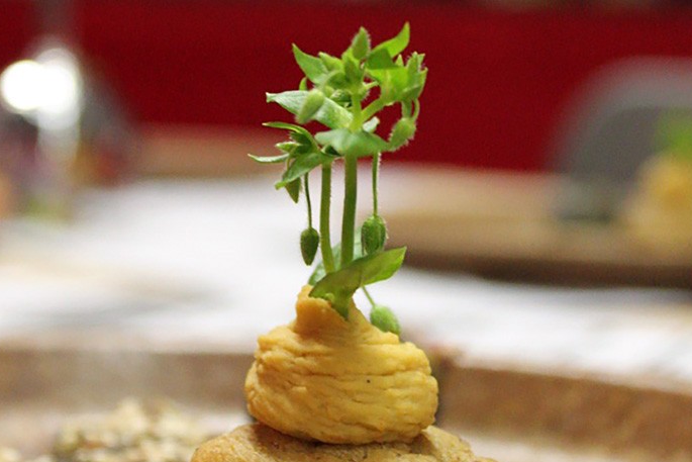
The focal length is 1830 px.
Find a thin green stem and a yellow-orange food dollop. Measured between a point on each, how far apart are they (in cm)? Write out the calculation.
Thin green stem: pixel (349, 210), depth ≈ 20.6 cm
Yellow-orange food dollop: pixel (338, 380), depth ≈ 21.1 cm
Difference in the image plane ≈ 1.9 cm
Depth difference = 21.1 - 20.6 = 0.5 cm
Straight-line distance = sqrt(difference in the image plane^2 + depth difference^2) = sqrt(1.9^2 + 0.5^2) = 2.0 cm
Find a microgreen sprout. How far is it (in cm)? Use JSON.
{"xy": [347, 142], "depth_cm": 19.7}
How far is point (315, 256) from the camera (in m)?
0.21
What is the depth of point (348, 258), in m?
0.21
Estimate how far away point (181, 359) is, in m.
0.32
